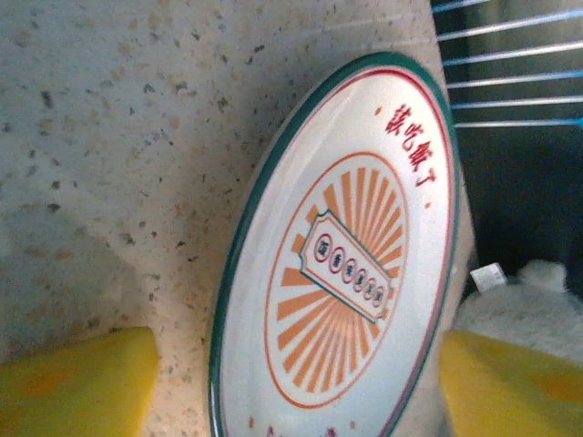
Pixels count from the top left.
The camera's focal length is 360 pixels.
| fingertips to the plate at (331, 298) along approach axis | 6.3 centimetres |
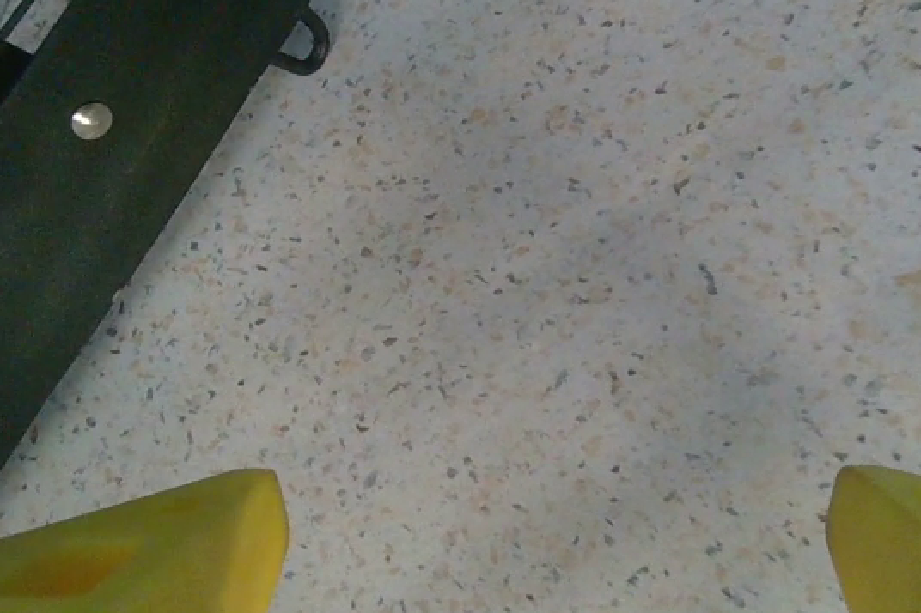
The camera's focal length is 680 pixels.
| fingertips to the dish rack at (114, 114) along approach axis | 7.0 centimetres |
